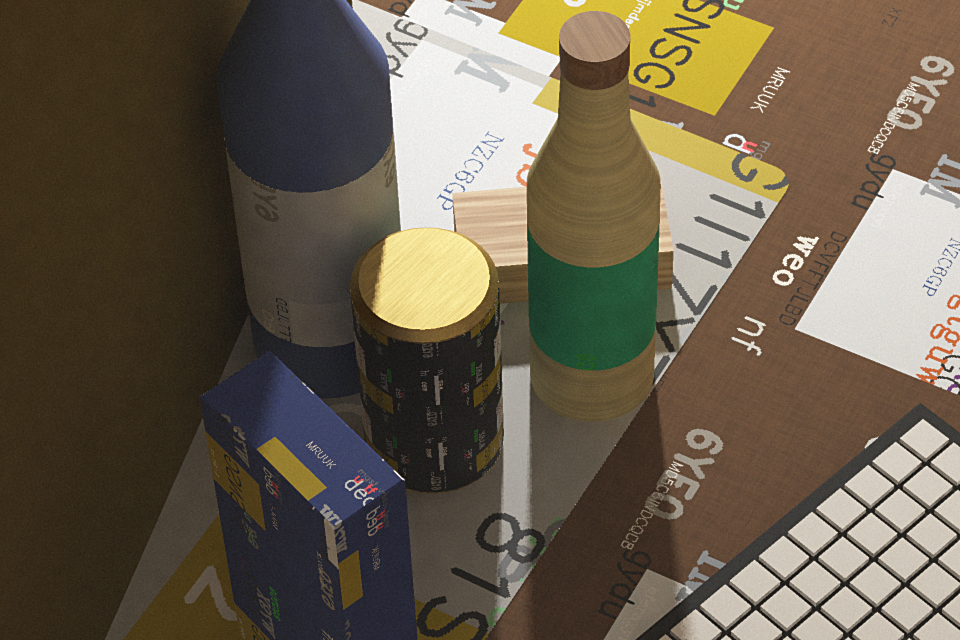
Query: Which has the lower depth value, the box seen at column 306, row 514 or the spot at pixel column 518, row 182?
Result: the box seen at column 306, row 514
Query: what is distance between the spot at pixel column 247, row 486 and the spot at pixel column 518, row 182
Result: 1.1 ft
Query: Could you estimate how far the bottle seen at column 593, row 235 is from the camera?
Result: 4.1 ft
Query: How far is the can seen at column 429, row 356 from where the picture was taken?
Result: 4.1 ft
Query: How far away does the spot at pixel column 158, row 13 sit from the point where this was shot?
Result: 3.9 ft
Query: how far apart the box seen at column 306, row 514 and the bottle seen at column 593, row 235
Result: 0.7 ft
